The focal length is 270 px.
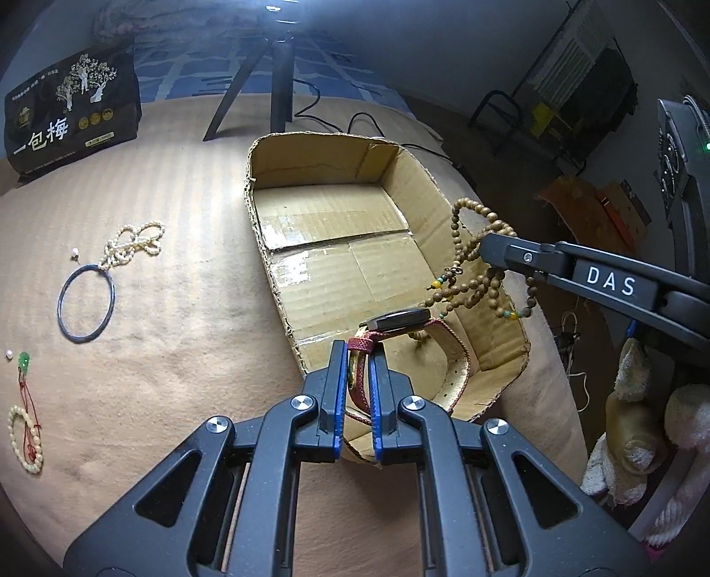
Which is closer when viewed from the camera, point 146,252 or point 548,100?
point 146,252

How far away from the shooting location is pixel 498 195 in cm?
118.0

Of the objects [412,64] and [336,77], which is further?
[412,64]

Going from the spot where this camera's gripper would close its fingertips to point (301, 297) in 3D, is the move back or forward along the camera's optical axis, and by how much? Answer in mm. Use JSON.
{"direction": "forward", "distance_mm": 82}

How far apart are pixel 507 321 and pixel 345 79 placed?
25.43 inches

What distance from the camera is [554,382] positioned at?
0.270 m

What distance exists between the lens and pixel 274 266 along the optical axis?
0.217 meters

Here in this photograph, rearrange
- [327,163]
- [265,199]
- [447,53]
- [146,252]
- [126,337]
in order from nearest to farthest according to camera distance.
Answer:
[126,337] < [146,252] < [265,199] < [327,163] < [447,53]

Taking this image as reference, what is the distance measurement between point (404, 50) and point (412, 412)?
1818 millimetres

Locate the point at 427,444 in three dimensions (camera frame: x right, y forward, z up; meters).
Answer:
(0.019, 0.060, -0.043)

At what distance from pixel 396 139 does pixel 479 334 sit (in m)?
0.335

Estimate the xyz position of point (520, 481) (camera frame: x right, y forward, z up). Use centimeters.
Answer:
(3.9, 4.2, -4.8)

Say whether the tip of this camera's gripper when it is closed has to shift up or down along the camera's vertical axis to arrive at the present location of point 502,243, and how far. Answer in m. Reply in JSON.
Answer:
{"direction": "up", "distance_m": 0.056}

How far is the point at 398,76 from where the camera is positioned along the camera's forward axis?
1.353m

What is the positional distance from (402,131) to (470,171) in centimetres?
94.0

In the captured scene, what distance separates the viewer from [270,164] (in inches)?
9.23

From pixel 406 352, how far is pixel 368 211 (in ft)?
0.495

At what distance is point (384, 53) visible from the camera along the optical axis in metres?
1.201

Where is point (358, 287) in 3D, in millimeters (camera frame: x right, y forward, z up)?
(2, 234, -6)

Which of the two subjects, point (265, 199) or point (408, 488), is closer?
point (408, 488)

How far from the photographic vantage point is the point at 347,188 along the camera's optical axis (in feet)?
0.957

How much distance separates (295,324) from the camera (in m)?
0.200

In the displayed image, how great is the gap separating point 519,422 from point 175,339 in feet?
1.080

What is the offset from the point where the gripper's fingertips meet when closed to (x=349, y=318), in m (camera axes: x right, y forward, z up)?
(-0.005, 0.086, 0.005)

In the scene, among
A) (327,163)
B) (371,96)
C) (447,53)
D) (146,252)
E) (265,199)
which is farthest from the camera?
(447,53)

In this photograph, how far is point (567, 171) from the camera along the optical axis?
205.9 centimetres

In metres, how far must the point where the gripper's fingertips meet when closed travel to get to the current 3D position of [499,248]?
0.100
